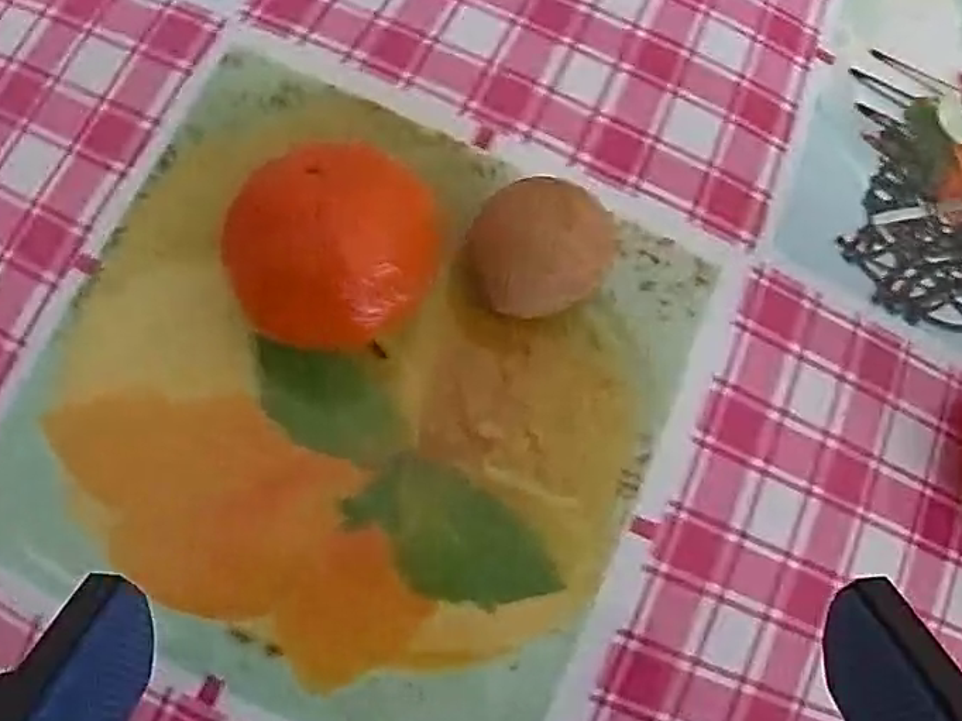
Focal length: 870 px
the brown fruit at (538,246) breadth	3 centimetres.
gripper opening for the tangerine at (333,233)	4 centimetres.
